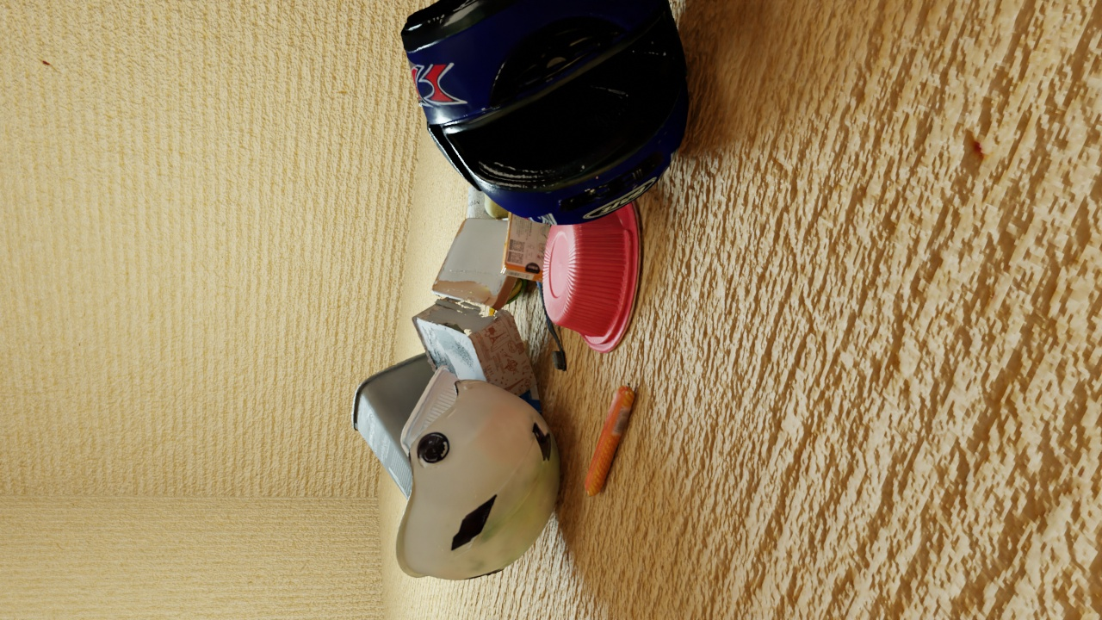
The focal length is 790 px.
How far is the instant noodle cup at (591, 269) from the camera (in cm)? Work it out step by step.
Opposite edges: (607, 214), (607, 352)
Real size ~ 15.7 cm
Apparent size = 352 - 214 = 138 px
Distance from the camera = focal length * real size / apparent size = 790 * 15.7 / 138 = 89.9 cm
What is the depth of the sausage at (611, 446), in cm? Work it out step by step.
Opposite edges: (629, 386), (590, 496)
Real size ~ 12.4 cm
Apparent size = sqrt((629 - 590)**2 + (496 - 386)**2) = 117 px
Distance from the camera = focal length * real size / apparent size = 790 * 12.4 / 117 = 83.7 cm
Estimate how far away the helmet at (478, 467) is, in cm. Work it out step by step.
Opposite edges: (477, 379), (477, 577)
Real size ~ 24.9 cm
Apparent size = 577 - 379 = 198 px
Distance from the camera = focal length * real size / apparent size = 790 * 24.9 / 198 = 99.3 cm
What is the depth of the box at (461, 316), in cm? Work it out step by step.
Opposite edges: (497, 220), (531, 404)
Real size ~ 27.2 cm
Apparent size = sqrt((531 - 497)**2 + (404 - 220)**2) = 187 px
Distance from the camera = focal length * real size / apparent size = 790 * 27.2 / 187 = 114.9 cm
